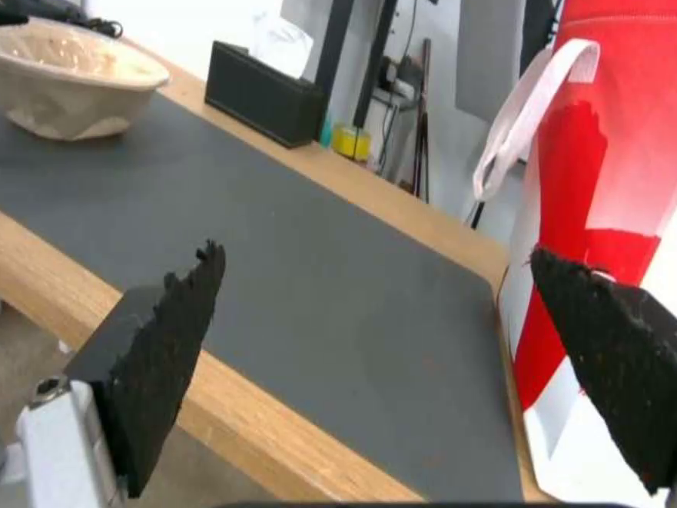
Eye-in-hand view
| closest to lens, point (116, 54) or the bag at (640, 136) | The bag at (640, 136) |
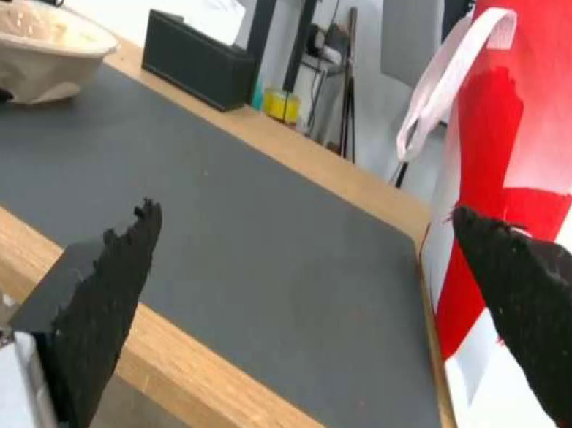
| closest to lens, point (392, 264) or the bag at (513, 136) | The bag at (513, 136) |
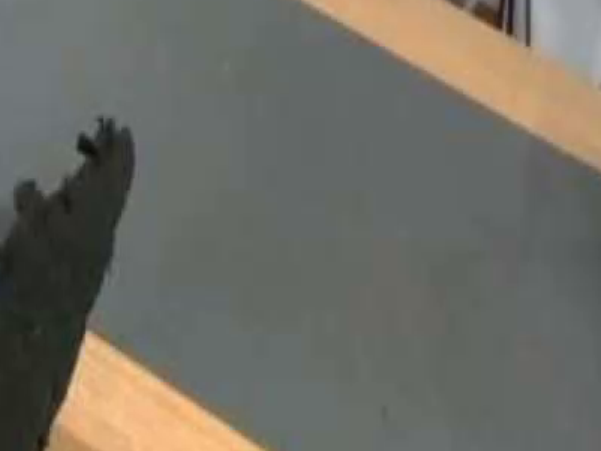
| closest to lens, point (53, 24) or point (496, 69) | Point (53, 24) |
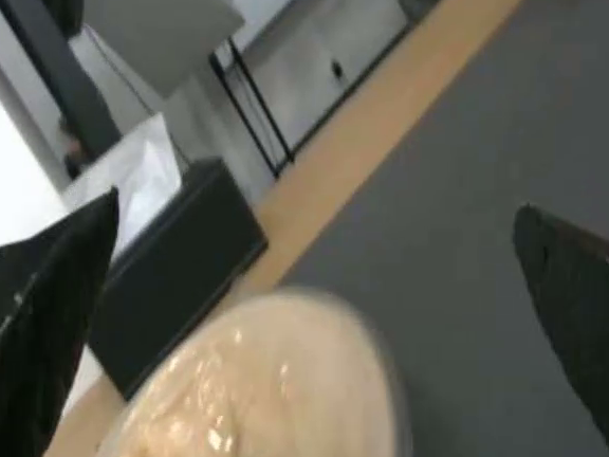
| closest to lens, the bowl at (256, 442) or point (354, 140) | The bowl at (256, 442) |
